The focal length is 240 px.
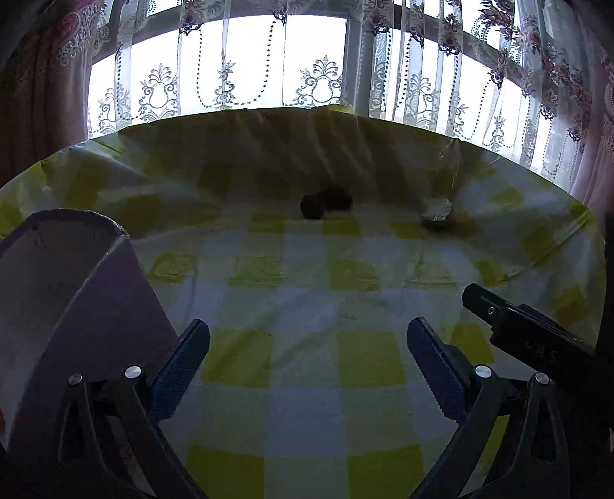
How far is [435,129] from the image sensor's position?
1.503 ft

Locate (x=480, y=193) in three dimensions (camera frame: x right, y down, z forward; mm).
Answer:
(334, -109, 366)

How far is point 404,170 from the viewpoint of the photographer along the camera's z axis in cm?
41.3

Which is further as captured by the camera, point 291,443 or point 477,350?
point 477,350

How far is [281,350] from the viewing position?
0.633 feet

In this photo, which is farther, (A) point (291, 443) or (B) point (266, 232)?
(B) point (266, 232)

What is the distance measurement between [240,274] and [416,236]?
27.6 centimetres

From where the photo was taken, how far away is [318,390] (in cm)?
16.4

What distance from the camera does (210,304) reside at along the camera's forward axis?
0.744 feet

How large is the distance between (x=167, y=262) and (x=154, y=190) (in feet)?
0.468

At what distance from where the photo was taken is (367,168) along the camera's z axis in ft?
1.405

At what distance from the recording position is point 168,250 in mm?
293

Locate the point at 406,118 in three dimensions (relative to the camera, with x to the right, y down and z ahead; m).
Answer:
(0.225, -0.301, 0.456)

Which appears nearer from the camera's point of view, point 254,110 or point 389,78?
point 254,110

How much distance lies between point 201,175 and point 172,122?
130 millimetres

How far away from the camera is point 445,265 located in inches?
11.85

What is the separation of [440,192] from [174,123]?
0.533m

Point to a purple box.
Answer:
(69, 292)
